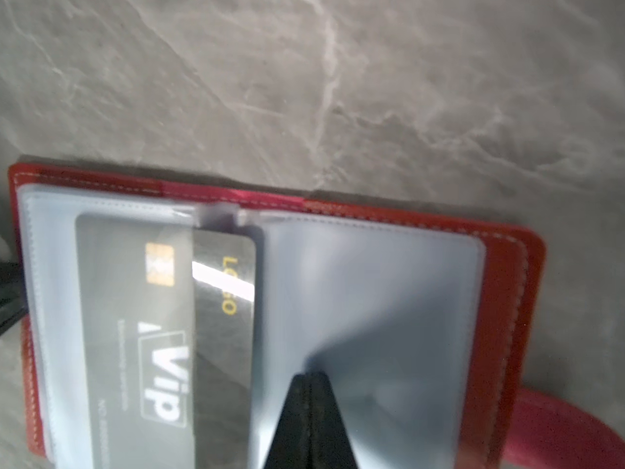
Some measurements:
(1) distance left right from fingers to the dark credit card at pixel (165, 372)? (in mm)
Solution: left: 43
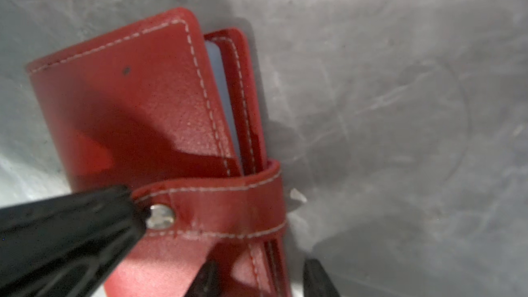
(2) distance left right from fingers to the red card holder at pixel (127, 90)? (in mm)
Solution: left: 40
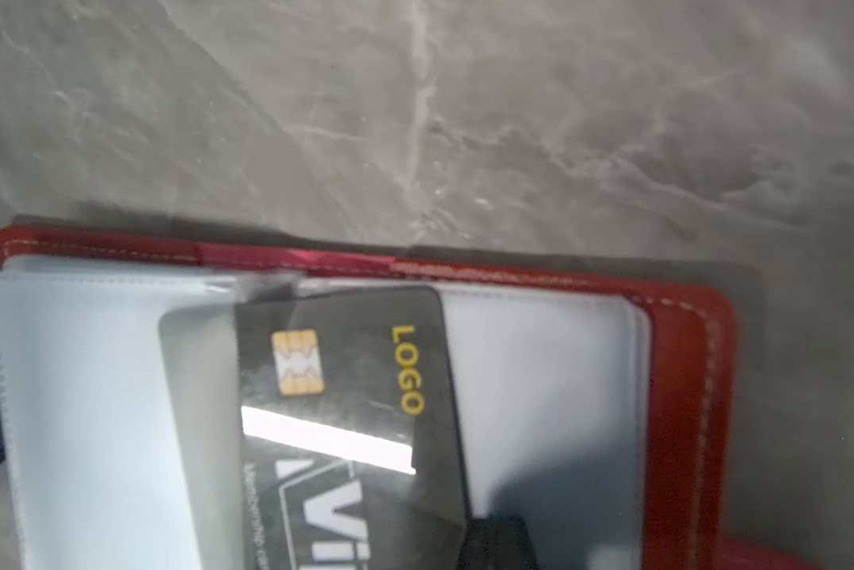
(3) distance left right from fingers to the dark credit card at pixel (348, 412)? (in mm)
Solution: left: 24
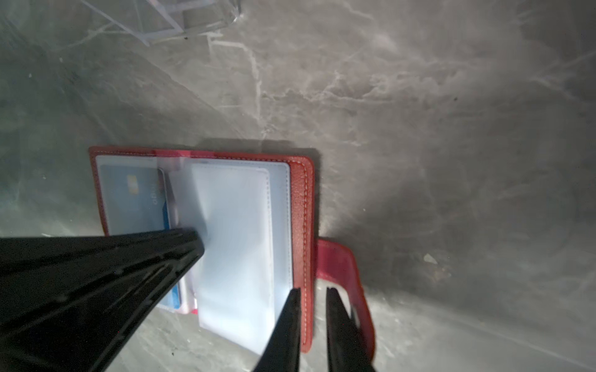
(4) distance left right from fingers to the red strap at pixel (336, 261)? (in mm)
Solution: right: 14
